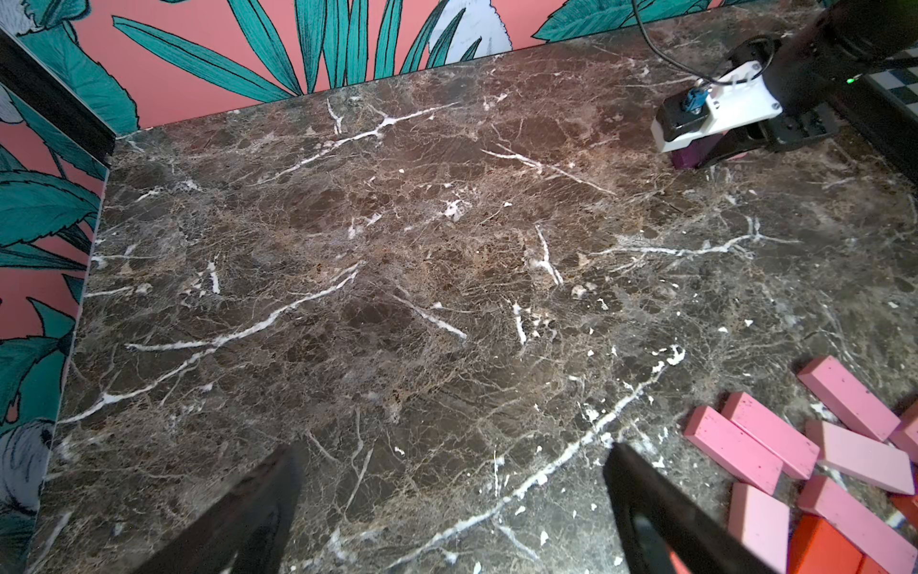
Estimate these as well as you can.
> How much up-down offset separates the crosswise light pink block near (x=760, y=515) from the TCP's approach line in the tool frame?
164 mm down
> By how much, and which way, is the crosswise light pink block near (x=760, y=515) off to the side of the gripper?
227 mm to the right
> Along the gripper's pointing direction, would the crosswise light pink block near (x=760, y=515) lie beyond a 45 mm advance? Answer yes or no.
yes
